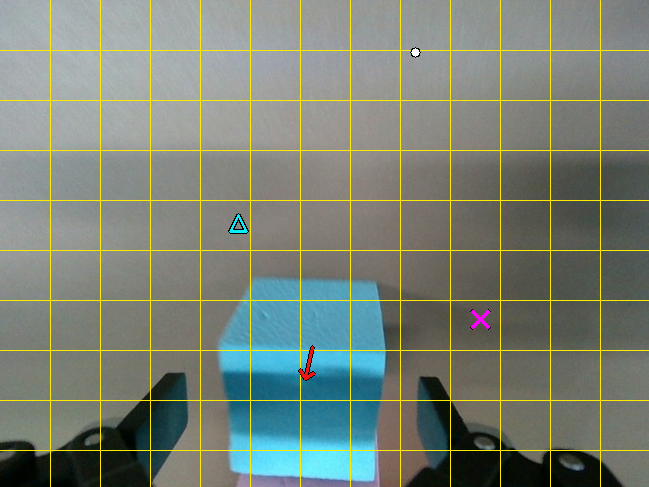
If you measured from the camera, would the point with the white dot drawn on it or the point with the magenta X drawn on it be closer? The point with the white dot drawn on it
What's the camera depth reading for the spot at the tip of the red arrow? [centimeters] 14.0 centimeters
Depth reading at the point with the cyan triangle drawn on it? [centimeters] 18.5 centimeters
